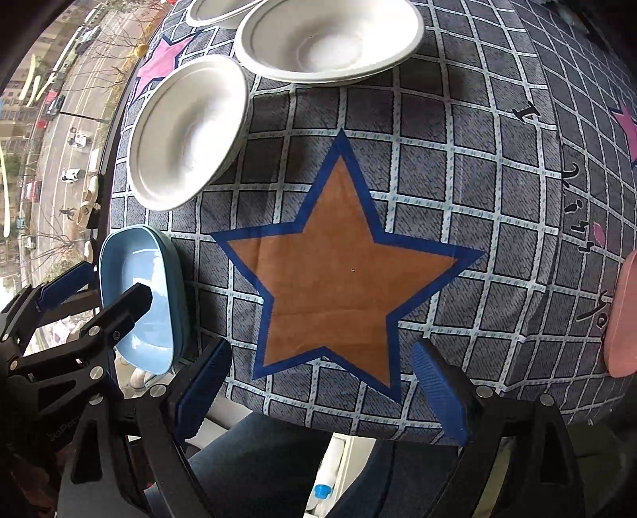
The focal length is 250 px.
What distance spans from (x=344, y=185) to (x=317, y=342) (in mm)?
118

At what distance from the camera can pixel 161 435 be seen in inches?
1.82

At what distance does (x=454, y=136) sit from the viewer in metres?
0.135

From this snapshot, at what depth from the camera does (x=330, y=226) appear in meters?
0.167

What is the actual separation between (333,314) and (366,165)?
0.108m

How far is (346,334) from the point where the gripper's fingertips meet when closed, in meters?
0.055

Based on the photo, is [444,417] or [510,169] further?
[510,169]

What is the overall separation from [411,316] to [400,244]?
5.2 cm

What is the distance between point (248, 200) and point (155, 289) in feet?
0.467

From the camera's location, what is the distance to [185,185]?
0.178m

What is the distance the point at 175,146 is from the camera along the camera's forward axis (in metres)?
0.177

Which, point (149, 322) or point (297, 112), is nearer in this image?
point (297, 112)

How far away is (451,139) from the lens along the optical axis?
0.136 m

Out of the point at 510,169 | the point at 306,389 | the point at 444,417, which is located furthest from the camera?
the point at 306,389

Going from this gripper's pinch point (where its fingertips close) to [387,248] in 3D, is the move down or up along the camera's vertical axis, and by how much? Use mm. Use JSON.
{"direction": "up", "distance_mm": 51}

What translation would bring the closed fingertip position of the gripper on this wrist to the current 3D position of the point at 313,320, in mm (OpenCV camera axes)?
(-6, 1, 53)

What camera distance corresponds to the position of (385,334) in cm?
17.3

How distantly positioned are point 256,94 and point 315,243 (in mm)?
133

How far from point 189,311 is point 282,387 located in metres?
0.113

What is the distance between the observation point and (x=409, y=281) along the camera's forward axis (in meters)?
0.162

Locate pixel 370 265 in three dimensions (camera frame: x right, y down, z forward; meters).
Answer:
(0.035, -0.004, 0.166)

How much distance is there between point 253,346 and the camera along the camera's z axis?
199mm

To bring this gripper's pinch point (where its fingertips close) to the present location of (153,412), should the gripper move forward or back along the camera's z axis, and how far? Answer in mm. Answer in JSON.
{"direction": "back", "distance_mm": 75}

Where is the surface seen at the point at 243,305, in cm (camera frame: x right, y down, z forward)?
(-6.3, 2.9, 19.4)

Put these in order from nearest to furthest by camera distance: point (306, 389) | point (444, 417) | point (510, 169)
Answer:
1. point (444, 417)
2. point (510, 169)
3. point (306, 389)

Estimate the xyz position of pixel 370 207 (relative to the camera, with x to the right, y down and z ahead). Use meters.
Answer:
(0.034, -0.042, 0.159)
